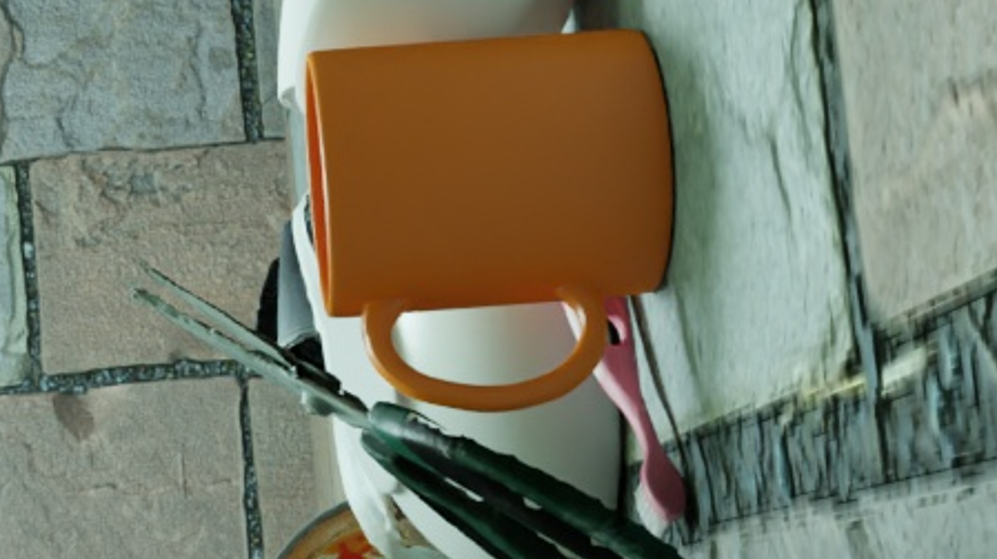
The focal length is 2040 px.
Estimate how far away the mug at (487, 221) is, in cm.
58.5
